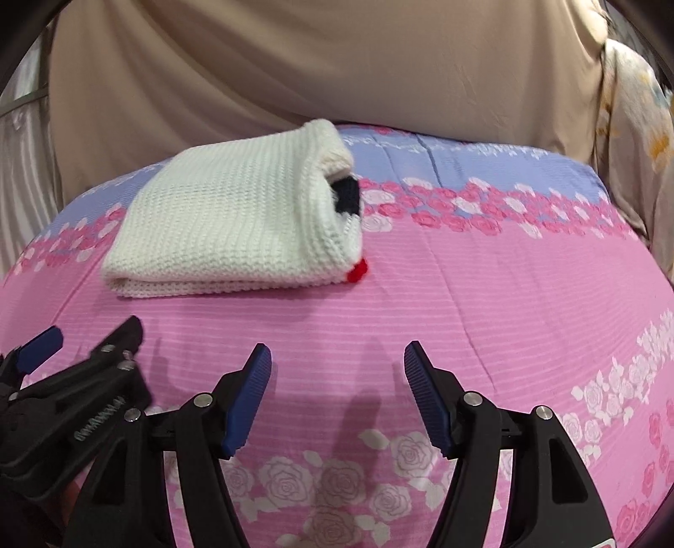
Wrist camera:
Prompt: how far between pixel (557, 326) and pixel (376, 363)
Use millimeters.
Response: approximately 165 millimeters

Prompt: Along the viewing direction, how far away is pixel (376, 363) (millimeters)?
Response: approximately 150 millimeters

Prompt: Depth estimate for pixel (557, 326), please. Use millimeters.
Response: approximately 163 millimeters

